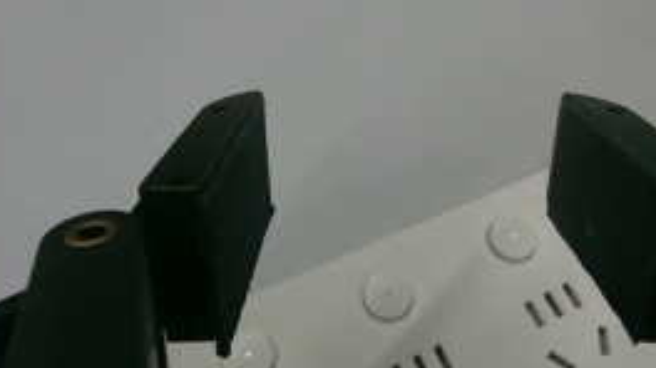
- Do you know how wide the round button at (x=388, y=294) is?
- 1.4 cm.
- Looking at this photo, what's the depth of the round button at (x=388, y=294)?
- 15.7 cm.
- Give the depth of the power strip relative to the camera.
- 15.0 cm.
